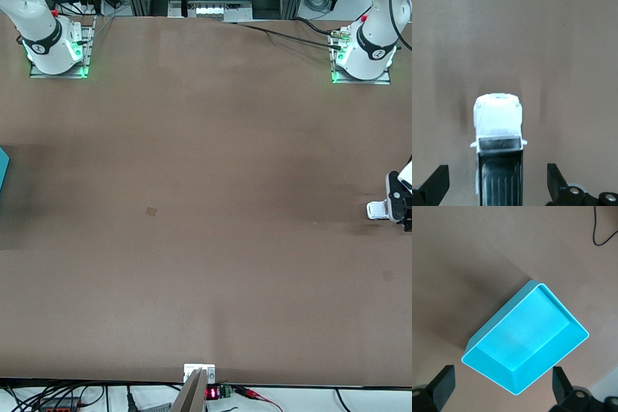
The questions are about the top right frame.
Q1. From the fingertips, how would one move along the gripper's axes to arrive at the jeep at 498,129? (in cm)
A1. Approximately 0.1cm to the left, 3.6cm up and 1.2cm forward.

